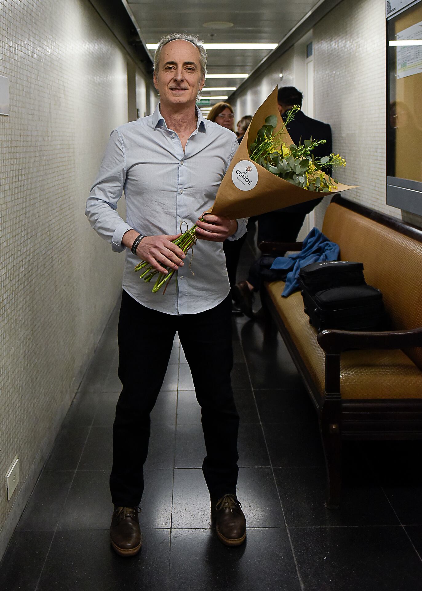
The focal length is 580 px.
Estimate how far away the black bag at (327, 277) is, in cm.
298.6
